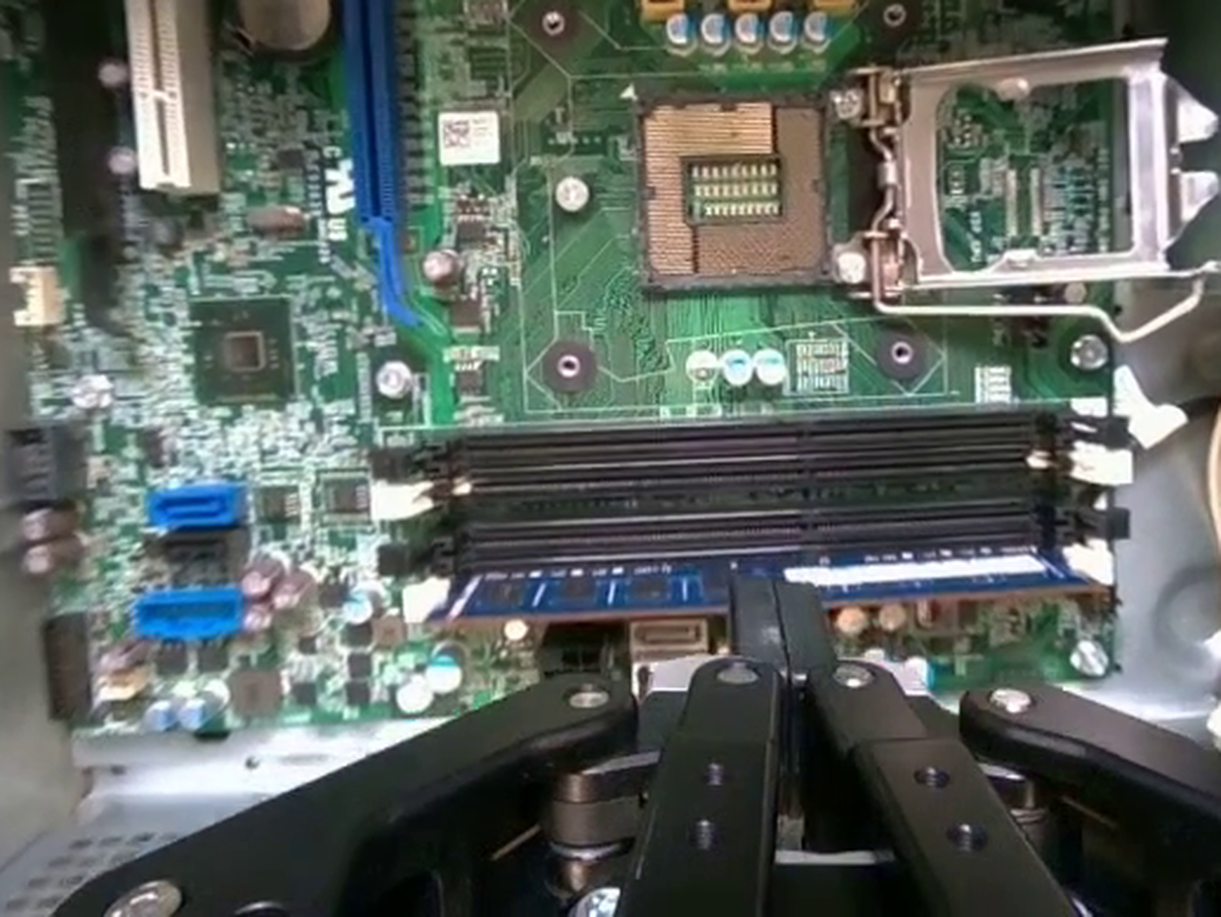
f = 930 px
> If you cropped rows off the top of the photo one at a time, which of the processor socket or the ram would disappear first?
the processor socket
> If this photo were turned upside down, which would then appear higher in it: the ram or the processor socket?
the ram
